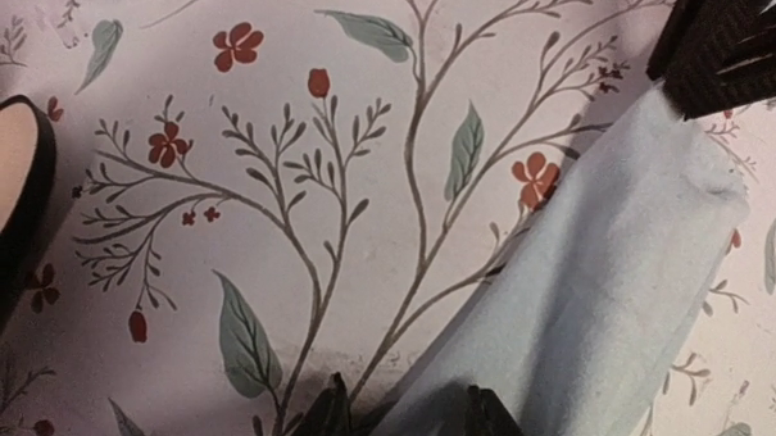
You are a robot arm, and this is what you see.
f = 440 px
### Which way is the light blue cloth at (577, 334), left or right of the gripper jaws? Reply in plain English.
The light blue cloth at (577, 334)? right.

### Still short of the light blue cloth at (577, 334) after the jaws advance 3cm straight ahead? Answer yes or no.
No.

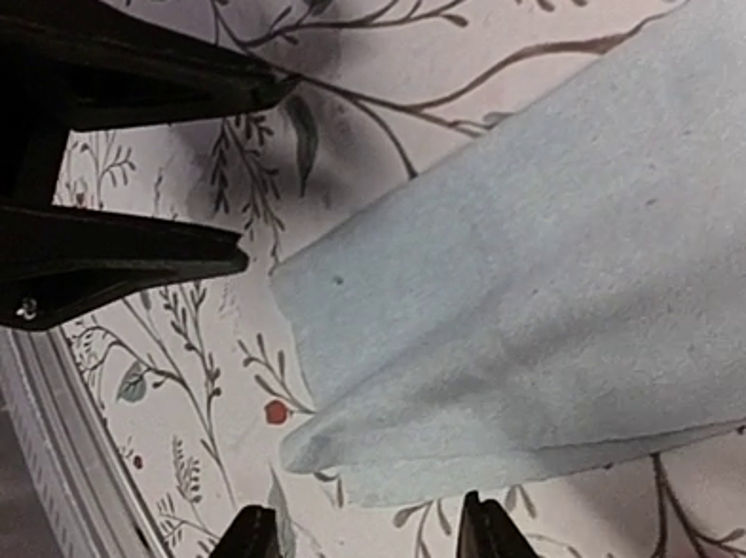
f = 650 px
### Which way is the light blue cloth at (674, 255), left or right of the gripper jaws? Reply in plain English.
The light blue cloth at (674, 255)? right.

### Still short of the light blue cloth at (674, 255) after the jaws advance 0.9cm straight ahead? Answer yes or no.
Yes.

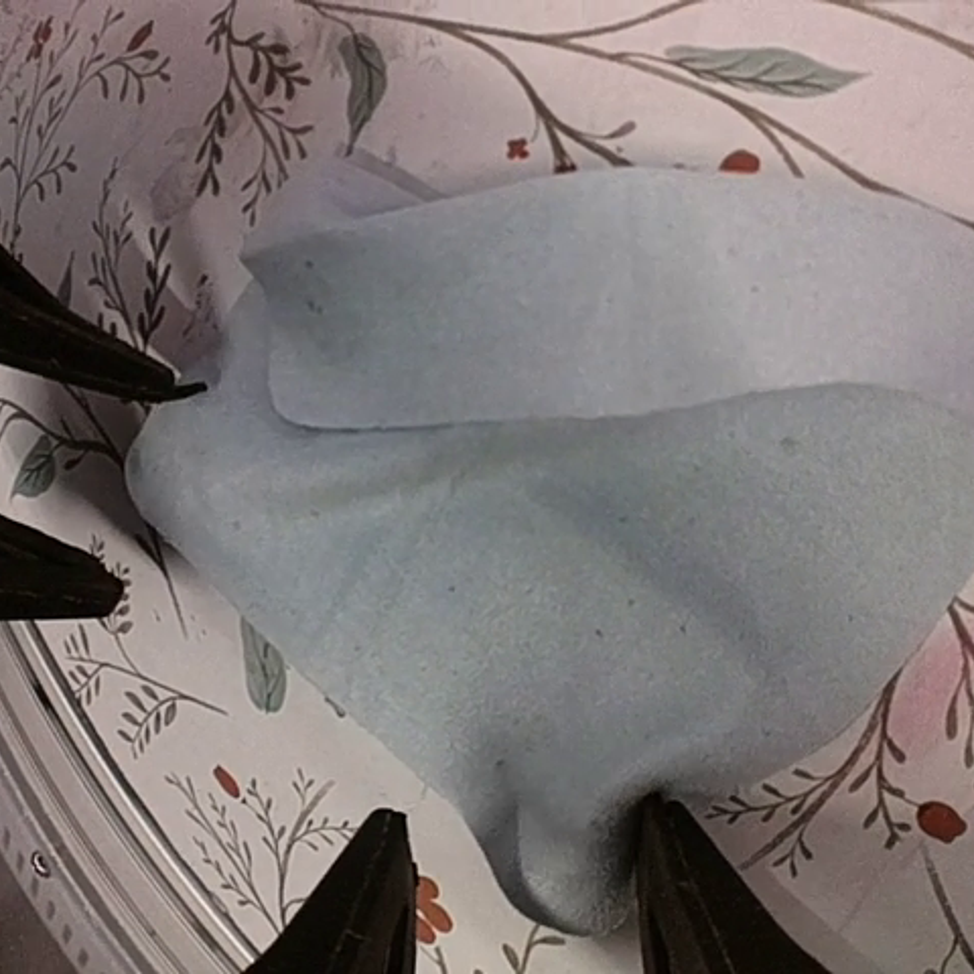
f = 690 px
### Which way is the light blue cloth at (601, 567), left or right of the gripper jaws? Reply in plain English.
The light blue cloth at (601, 567)? right.

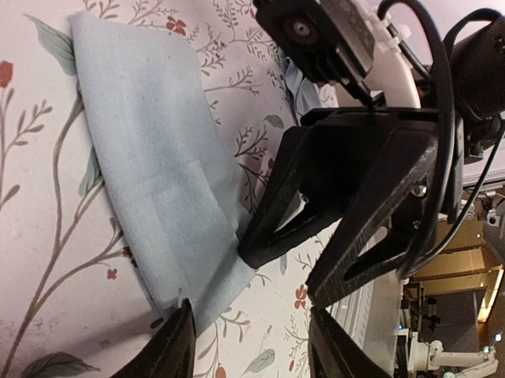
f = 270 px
### Which way is the light blue cloth at (170, 173), left or right of the gripper jaws? Reply in plain English.
The light blue cloth at (170, 173)? left.

